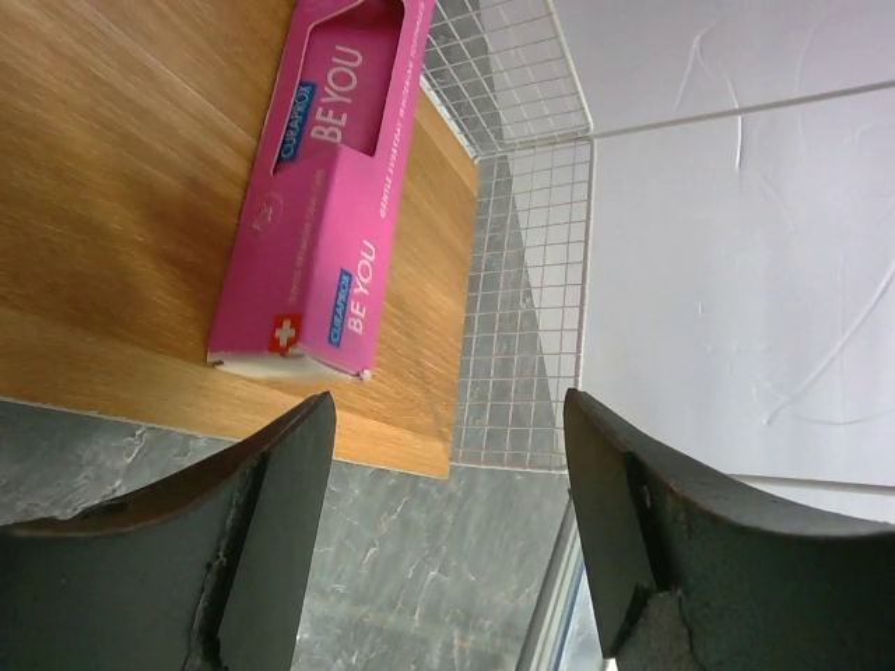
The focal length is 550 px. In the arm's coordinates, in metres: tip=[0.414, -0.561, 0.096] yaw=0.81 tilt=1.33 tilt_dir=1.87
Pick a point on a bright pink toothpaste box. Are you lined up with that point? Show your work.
Bright pink toothpaste box: at (302, 297)
Going straight down, the gripper lands at: (270, 407)
Offset right in the picture ≈ -0.025 m (as if seen from straight overhead; perspective puts the point's pixel right of the landing spot)
Offset up in the picture ≈ 0.029 m
Picture right, in the arm's axes = (cos(yaw), sin(yaw)) = (cos(0.81), sin(0.81)) = (0.689, 0.724)
Picture up, in the arm's axes = (-sin(yaw), cos(yaw)) = (-0.724, 0.689)
Move = offset right × picture right + offset up × picture up = -0.025 × (0.689, 0.724) + 0.029 × (-0.724, 0.689) = (-0.038, 0.002) m
Goal = tip + move = (0.414, -0.561) + (-0.038, 0.002) = (0.376, -0.559) m
Distance to move = √((-0.038)² + 0.002²) = 0.038 m
Lined up (within 0.02 m)? 0.038 ≥ 0.02, so no
